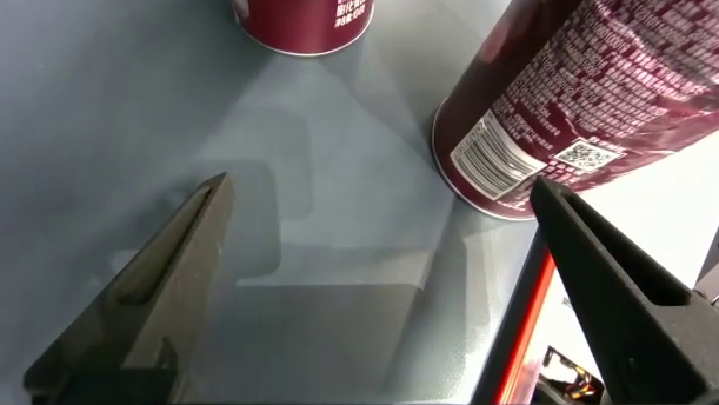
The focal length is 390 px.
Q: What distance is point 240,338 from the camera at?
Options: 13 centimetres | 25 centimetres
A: 13 centimetres
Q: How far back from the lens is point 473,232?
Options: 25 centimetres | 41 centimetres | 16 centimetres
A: 16 centimetres
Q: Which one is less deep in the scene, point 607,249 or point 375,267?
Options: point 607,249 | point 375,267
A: point 607,249
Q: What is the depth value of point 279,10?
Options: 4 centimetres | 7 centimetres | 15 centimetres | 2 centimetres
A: 15 centimetres
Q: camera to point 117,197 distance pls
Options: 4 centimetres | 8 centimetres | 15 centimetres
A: 15 centimetres
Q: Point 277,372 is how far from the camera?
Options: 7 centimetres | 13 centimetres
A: 13 centimetres
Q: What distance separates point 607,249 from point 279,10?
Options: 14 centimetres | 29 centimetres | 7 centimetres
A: 14 centimetres
